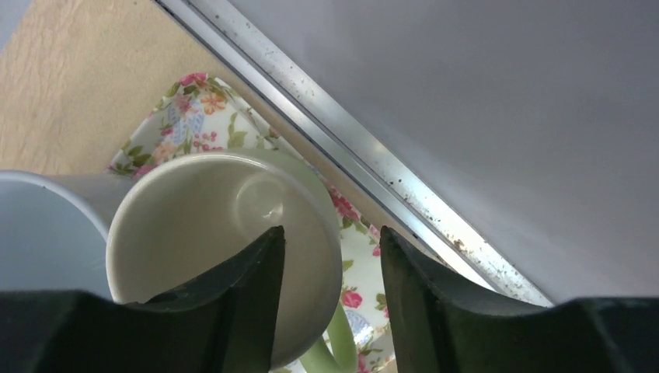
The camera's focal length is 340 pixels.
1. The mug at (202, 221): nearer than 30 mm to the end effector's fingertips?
No.
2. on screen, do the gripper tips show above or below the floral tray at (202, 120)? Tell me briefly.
In the photo, the gripper tips are below the floral tray at (202, 120).
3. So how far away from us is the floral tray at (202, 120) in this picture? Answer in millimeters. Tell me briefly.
Close to 211 mm.
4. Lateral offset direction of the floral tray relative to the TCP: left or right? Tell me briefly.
It's left for the floral tray.
